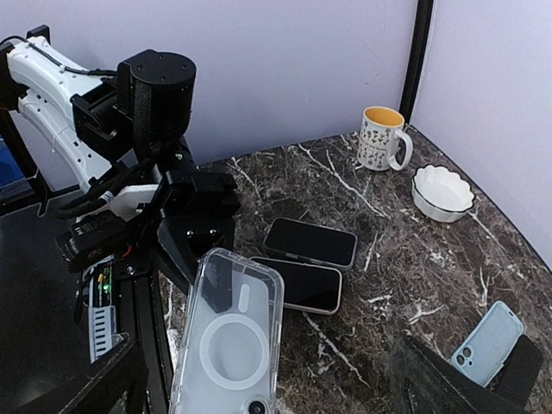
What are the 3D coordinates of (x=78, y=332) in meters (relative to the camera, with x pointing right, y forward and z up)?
(-0.302, 0.374, -0.199)

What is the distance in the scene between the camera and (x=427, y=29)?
1.962 feet

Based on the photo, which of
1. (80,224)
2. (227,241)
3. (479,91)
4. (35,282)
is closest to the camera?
(80,224)

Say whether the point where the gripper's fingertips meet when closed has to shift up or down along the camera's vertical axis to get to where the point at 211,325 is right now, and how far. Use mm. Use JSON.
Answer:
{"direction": "down", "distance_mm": 30}

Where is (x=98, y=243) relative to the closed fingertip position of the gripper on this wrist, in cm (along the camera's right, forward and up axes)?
(-11.6, 8.5, 2.7)

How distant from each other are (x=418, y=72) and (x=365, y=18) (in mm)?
233

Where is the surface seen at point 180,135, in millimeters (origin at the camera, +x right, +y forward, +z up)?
(-82, 264, 67)

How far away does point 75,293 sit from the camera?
423mm

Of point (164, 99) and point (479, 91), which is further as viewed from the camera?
point (479, 91)

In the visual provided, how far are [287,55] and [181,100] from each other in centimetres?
45.8

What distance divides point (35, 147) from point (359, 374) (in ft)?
2.51

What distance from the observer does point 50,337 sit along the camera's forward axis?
362mm

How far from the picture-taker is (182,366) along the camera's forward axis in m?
0.17

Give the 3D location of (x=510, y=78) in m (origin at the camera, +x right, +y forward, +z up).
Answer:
(0.510, 0.434, 0.271)

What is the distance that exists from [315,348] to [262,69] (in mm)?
550

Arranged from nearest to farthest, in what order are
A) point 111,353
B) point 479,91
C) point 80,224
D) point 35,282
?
point 111,353 → point 80,224 → point 35,282 → point 479,91

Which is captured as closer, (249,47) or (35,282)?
(35,282)

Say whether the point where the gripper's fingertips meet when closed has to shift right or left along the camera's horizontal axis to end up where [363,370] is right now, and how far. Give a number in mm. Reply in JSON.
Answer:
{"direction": "right", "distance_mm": 127}

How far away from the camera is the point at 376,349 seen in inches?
14.12

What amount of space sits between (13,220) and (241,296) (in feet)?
2.31

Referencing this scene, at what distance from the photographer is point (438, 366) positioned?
67 mm

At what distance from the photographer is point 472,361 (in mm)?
318

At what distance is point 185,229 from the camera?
21.8cm

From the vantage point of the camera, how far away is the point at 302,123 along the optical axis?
2.408 ft

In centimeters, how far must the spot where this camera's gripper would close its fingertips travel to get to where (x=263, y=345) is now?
12.3

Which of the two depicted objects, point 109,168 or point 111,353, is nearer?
point 111,353

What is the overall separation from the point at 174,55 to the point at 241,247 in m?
0.33
